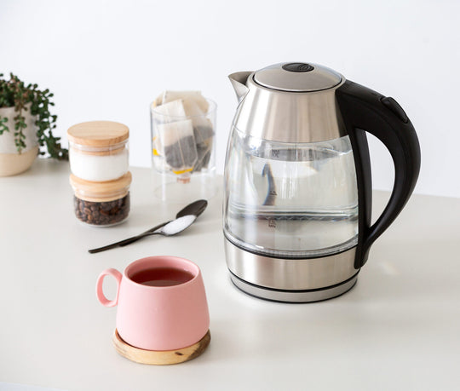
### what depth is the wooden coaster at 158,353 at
94.8 centimetres

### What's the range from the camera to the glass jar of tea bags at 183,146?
129.1 centimetres

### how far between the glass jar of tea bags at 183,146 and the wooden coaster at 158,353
40.4 centimetres

